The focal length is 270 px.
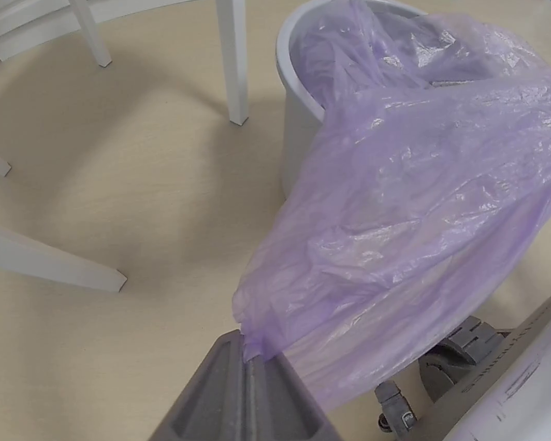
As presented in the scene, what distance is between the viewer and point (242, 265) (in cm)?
37.3

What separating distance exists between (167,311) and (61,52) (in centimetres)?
71.6

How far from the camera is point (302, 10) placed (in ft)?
0.692

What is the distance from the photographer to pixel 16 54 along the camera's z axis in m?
0.483

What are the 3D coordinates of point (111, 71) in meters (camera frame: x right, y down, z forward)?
(-0.360, -0.329, 0.473)

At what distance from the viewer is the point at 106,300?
336 millimetres

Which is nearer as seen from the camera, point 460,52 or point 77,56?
point 460,52

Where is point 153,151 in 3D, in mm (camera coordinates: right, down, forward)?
(-207, -116, 416)

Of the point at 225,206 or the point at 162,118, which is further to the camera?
the point at 162,118

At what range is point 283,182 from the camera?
1.289 feet

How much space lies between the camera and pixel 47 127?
16.42 inches

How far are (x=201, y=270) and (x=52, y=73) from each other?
624 mm

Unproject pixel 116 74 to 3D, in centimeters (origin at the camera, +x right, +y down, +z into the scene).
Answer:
(-34.1, -31.7, 47.0)

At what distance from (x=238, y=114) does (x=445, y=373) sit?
46.1 cm

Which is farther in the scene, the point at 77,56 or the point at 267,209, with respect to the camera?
the point at 77,56

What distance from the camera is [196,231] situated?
38.1 cm

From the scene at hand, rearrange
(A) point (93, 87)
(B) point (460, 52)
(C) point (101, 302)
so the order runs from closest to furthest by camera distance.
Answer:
(B) point (460, 52)
(C) point (101, 302)
(A) point (93, 87)

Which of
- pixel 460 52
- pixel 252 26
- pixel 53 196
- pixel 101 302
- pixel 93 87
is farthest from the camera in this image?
pixel 252 26

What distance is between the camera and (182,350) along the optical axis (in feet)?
1.078

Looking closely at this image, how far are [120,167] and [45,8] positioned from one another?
1.832 ft

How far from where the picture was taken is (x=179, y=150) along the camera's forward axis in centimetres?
42.0

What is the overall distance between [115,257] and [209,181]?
0.612 ft

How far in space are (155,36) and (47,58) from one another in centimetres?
32.0
